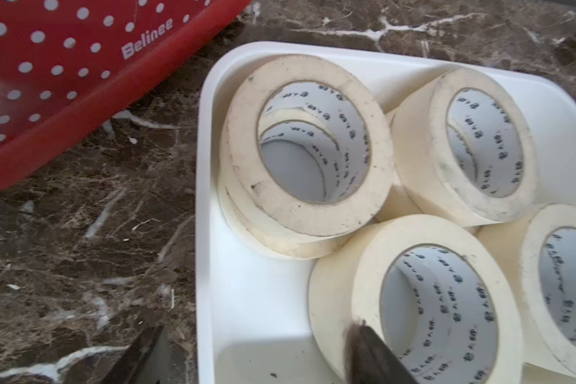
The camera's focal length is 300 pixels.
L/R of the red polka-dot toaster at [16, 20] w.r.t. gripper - left
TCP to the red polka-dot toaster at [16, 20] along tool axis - 8 centimeters
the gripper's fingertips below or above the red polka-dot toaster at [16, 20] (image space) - below
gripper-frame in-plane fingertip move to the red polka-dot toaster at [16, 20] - left by 10 centimeters, then up by 8 centimeters
